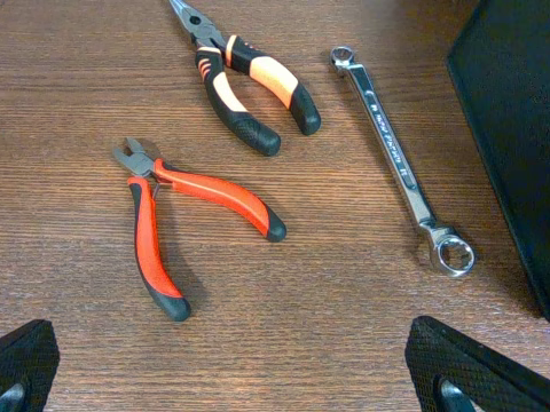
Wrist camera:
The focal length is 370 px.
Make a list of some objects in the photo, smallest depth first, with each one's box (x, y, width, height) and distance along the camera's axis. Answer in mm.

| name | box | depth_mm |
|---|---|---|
| orange needle nose pliers | [113, 137, 173, 185] | 174 |
| metal wrench | [330, 46, 146, 232] | 193 |
| orange needle nose pliers | [170, 0, 151, 156] | 243 |

